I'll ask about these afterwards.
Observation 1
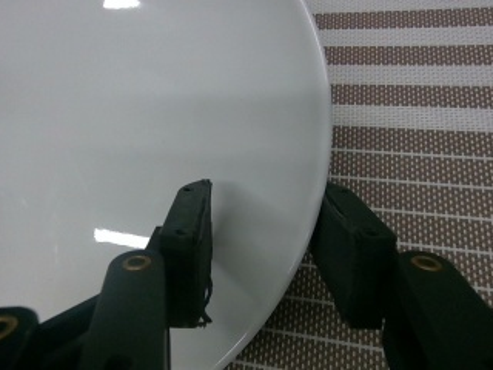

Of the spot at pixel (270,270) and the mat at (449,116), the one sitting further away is the mat at (449,116).
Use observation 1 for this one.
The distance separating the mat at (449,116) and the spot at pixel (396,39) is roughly 5 cm.
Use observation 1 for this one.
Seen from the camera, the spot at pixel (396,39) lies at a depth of 16 cm.
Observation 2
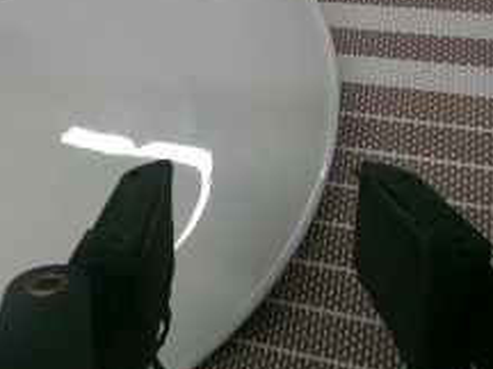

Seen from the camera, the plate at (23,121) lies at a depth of 18 cm.
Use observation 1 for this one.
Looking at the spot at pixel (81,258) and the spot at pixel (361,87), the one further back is the spot at pixel (361,87).
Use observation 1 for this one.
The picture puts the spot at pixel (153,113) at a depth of 12 cm.
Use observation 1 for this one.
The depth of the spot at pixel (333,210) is 8 cm.
